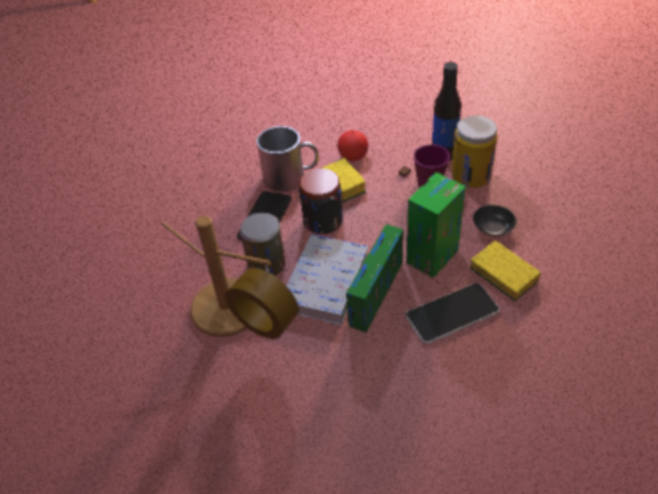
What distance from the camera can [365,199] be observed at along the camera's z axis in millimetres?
1428

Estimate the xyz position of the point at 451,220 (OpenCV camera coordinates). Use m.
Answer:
(0.223, -0.048, 1.208)

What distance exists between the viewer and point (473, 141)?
133.7 cm

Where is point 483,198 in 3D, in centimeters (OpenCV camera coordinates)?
(32.9, -10.4, 140.9)

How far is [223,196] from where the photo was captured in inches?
57.52

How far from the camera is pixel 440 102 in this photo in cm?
139.7

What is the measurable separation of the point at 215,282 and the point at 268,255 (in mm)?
117

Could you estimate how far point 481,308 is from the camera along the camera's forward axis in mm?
1204

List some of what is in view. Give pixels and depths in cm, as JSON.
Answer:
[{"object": "box", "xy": [375, 278], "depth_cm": 115.3}, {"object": "bottle", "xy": [446, 110], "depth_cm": 139.7}, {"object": "sponge", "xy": [505, 270], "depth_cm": 123.7}, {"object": "book", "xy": [325, 278], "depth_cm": 124.7}]

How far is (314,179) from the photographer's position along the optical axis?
131.3 centimetres

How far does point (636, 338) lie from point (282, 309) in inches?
24.24

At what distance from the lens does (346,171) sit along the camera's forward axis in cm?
144.4

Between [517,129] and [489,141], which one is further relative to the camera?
[517,129]

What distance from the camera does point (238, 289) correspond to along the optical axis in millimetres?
1064

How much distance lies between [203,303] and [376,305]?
0.32 metres

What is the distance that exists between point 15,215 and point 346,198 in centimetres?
70.0
